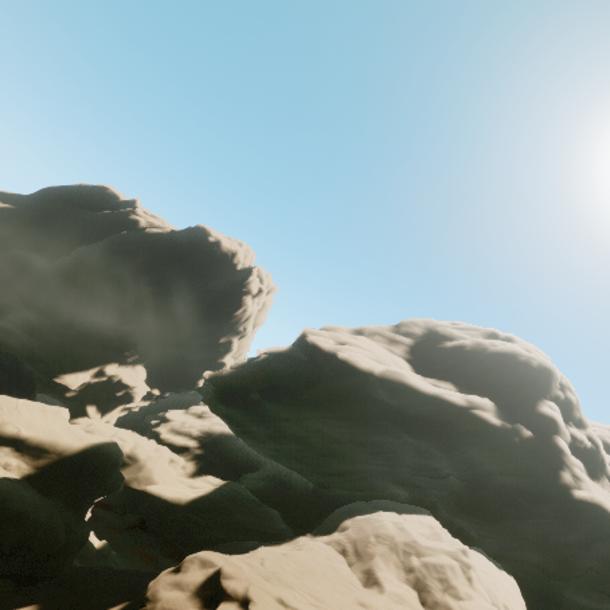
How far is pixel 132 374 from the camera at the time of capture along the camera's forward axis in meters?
48.9

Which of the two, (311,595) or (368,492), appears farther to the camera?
(368,492)

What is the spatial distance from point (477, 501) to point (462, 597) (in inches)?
625

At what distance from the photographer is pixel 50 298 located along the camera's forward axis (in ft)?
157

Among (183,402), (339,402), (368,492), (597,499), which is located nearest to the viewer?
(339,402)

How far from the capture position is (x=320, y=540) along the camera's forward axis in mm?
12863

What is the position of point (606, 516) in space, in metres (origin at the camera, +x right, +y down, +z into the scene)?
(18.66, 13.08, 23.89)

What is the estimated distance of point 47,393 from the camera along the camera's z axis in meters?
44.1

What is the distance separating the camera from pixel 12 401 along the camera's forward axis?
25.3m

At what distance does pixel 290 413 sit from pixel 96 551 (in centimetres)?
1524

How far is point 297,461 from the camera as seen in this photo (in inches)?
1070

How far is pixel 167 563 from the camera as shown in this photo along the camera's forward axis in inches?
1201

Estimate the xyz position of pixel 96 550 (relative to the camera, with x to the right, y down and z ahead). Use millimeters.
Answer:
(-12725, 15084, 25717)

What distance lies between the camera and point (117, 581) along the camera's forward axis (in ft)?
35.2

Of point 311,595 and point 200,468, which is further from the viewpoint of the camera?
point 200,468

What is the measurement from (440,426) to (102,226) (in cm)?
5296

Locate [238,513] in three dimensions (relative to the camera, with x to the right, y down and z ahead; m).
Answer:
(-5.38, 17.13, 33.77)

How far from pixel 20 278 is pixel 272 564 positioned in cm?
5043

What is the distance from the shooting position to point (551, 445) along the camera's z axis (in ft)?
82.3

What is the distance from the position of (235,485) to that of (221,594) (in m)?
31.6

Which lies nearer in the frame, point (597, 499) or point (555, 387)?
point (597, 499)

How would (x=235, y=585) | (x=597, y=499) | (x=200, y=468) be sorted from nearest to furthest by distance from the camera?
(x=235, y=585), (x=597, y=499), (x=200, y=468)

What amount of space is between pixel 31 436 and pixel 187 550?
51.8 ft
